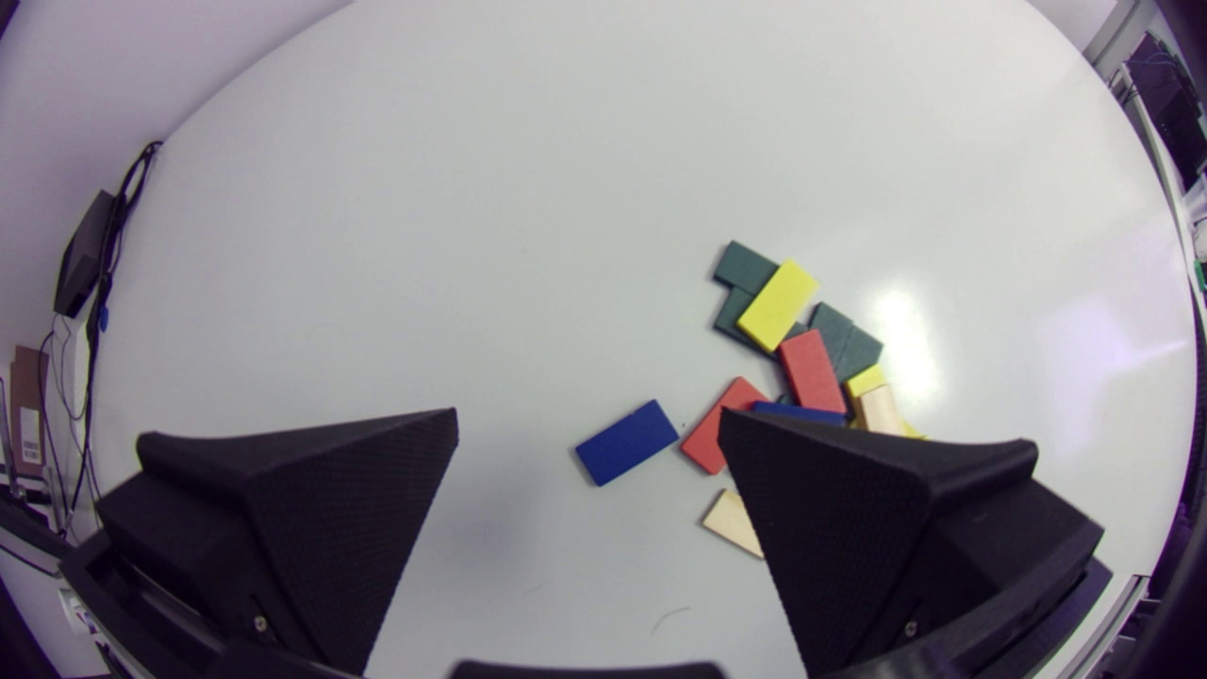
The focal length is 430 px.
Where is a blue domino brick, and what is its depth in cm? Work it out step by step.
Location: (626, 444)
Endpoints: (587, 468), (667, 418)
Size in pixels = √((667 − 587)² + (468 − 418)²) = 94 px
True size ≈ 4.2 cm
Distance = focal length × true size / size in pixels = 430 × 4.2 / 94 = 19.2 cm
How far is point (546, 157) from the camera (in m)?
0.227
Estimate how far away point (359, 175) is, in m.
0.245
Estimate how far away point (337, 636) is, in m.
0.047
